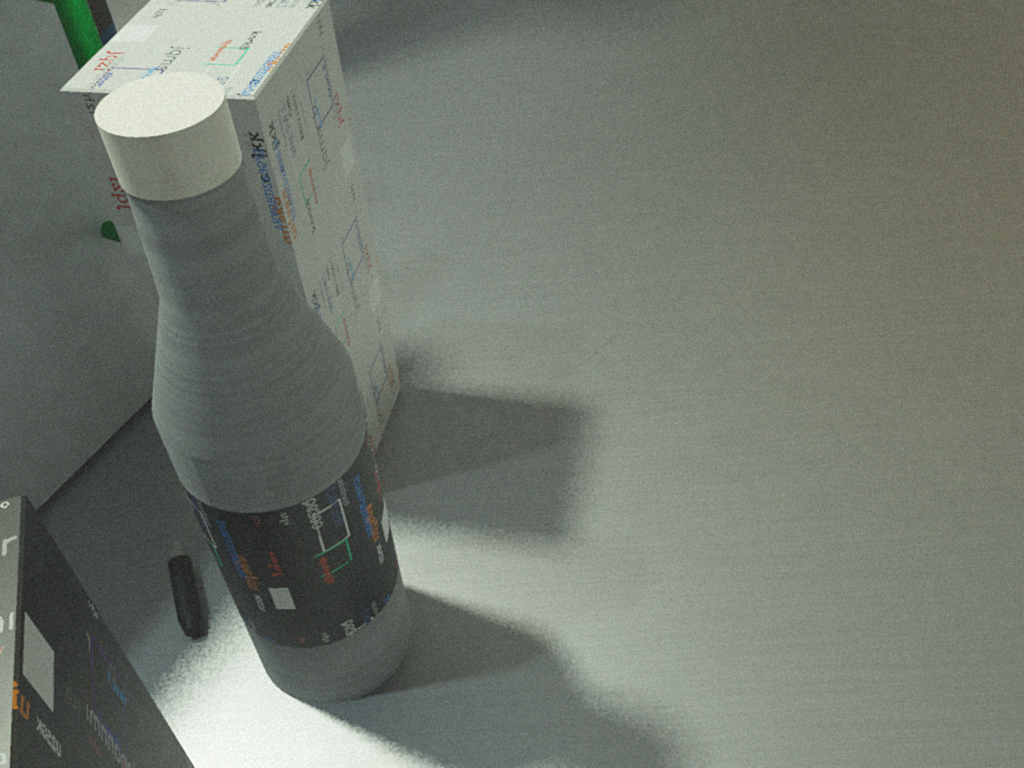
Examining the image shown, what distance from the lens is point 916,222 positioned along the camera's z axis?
56.6 centimetres

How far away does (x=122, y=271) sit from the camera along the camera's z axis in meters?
0.46

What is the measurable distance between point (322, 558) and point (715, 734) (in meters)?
0.16

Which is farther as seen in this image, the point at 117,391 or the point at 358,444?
the point at 117,391

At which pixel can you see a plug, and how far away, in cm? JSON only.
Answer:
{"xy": [184, 590], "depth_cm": 40.4}

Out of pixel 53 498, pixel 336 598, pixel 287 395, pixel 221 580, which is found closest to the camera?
pixel 287 395

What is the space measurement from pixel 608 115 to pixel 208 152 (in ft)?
1.55

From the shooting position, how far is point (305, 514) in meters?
0.30

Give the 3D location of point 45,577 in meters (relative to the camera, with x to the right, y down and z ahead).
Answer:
(-0.113, 0.047, 0.242)

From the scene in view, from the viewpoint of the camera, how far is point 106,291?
44.9cm

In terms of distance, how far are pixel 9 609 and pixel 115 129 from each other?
0.358 ft

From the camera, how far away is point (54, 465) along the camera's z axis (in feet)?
1.48

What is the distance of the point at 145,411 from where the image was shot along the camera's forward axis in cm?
49.2

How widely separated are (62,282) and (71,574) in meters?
0.20

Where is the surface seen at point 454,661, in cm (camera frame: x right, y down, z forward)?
(-2.2, 10.7, 38.5)

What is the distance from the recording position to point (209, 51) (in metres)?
0.33

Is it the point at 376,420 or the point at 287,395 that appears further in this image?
the point at 376,420

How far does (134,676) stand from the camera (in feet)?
0.98
